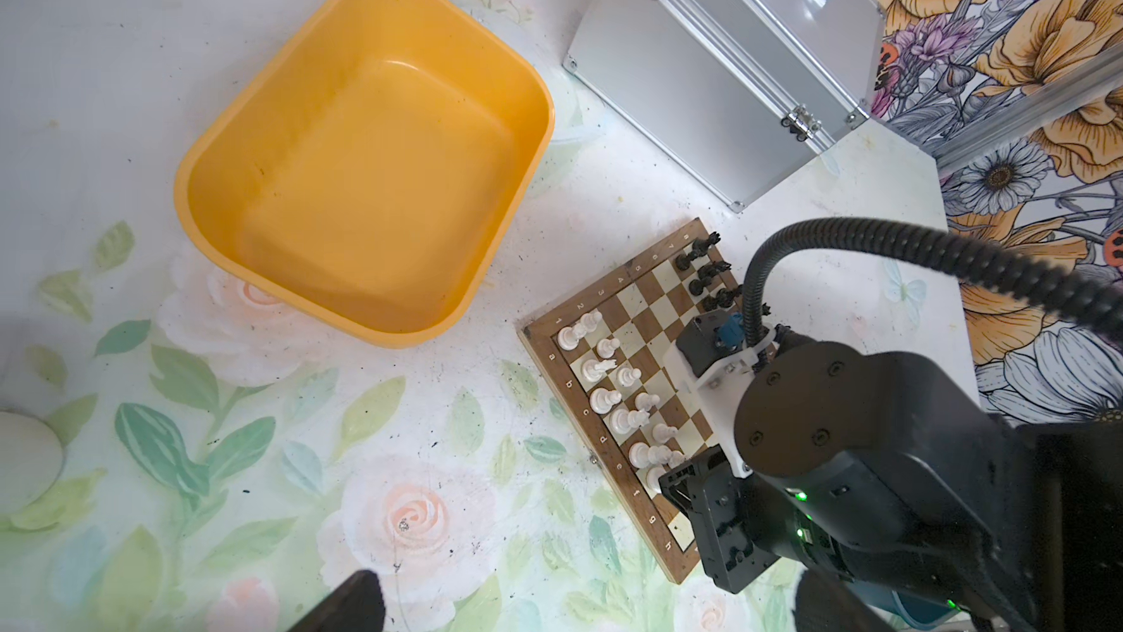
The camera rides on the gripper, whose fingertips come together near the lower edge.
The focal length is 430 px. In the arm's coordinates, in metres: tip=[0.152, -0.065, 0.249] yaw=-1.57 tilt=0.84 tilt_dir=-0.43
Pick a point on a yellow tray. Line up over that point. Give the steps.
Yellow tray: at (352, 185)
Going straight down, the gripper lands at: (445, 518)
Error right in the picture ≈ -0.088 m
Error up in the picture ≈ 0.225 m
Picture right, in the arm's axes = (cos(yaw), sin(yaw)) = (cos(-1.57), sin(-1.57)) = (0.001, -1.000)
Picture up, in the arm's axes = (-sin(yaw), cos(yaw)) = (1.000, 0.001)
Move = error right × picture right + error up × picture up = -0.088 × (0.001, -1.000) + 0.225 × (1.000, 0.001) = (0.225, 0.088) m
Target = tip + move = (0.152, -0.065) + (0.225, 0.088) = (0.377, 0.023) m
Distance to move = √(0.225² + 0.088²) = 0.242 m
Already lined up (within 0.02 m)? 0.242 ≥ 0.02, so no
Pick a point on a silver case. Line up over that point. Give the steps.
Silver case: at (731, 69)
Going straight down, the gripper lands at: (445, 518)
Error right in the picture ≈ 0.199 m
Error up in the picture ≈ 0.352 m
Picture right, in the arm's axes = (cos(yaw), sin(yaw)) = (cos(-1.57), sin(-1.57)) = (0.001, -1.000)
Picture up, in the arm's axes = (-sin(yaw), cos(yaw)) = (1.000, 0.001)
Move = error right × picture right + error up × picture up = 0.199 × (0.001, -1.000) + 0.352 × (1.000, 0.001) = (0.352, -0.199) m
Target = tip + move = (0.152, -0.065) + (0.352, -0.199) = (0.504, -0.264) m
Distance to move = √(0.352² + (-0.199)²) = 0.404 m
Already lined up (within 0.02 m)? 0.404 ≥ 0.02, so no
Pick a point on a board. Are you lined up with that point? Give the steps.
Board: at (643, 299)
Going straight down, the gripper lands at: (445, 518)
Error right in the picture ≈ 0.160 m
Error up in the picture ≈ 0.178 m
Picture right, in the arm's axes = (cos(yaw), sin(yaw)) = (cos(-1.57), sin(-1.57)) = (0.001, -1.000)
Picture up, in the arm's axes = (-sin(yaw), cos(yaw)) = (1.000, 0.001)
Move = error right × picture right + error up × picture up = 0.160 × (0.001, -1.000) + 0.178 × (1.000, 0.001) = (0.178, -0.160) m
Target = tip + move = (0.152, -0.065) + (0.178, -0.160) = (0.330, -0.225) m
Distance to move = √(0.178² + (-0.160)²) = 0.239 m
Lined up (within 0.02 m)? 0.239 ≥ 0.02, so no
